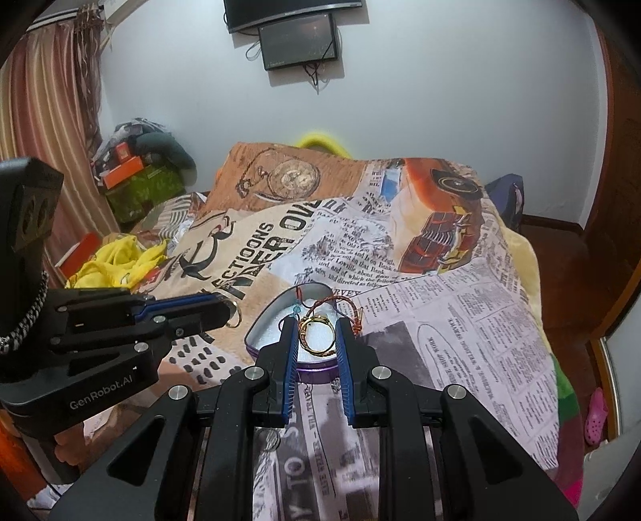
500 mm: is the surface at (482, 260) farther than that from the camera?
No
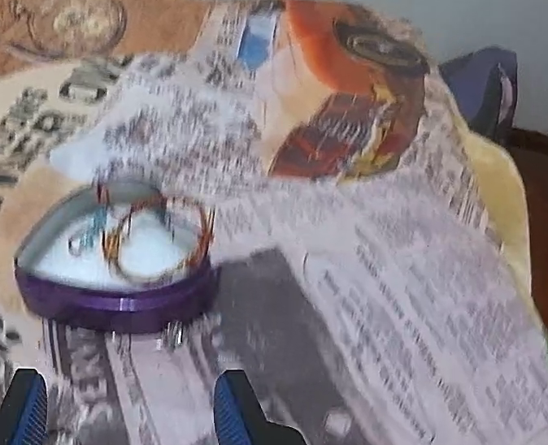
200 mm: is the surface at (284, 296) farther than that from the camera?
Yes
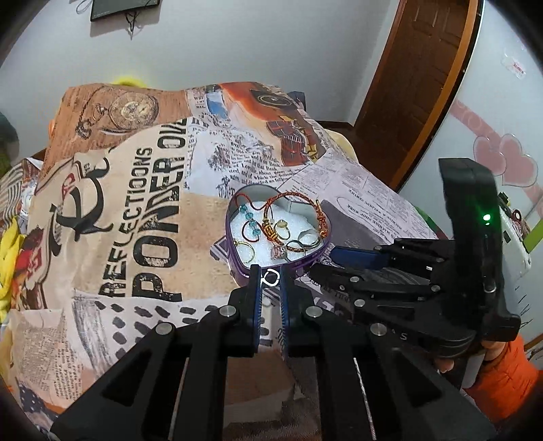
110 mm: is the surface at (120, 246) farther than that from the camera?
Yes
